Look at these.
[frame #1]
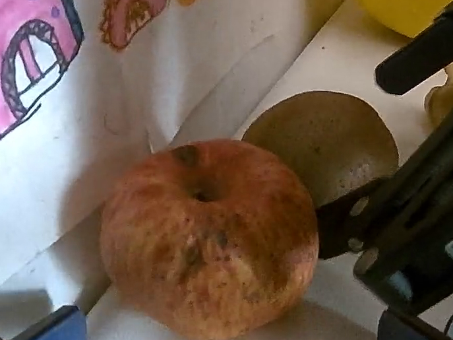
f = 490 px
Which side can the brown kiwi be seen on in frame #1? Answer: right
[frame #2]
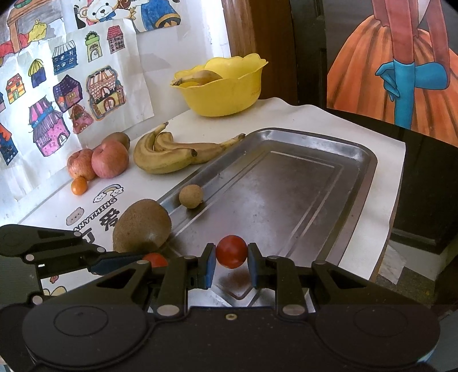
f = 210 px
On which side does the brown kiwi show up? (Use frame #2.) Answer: left
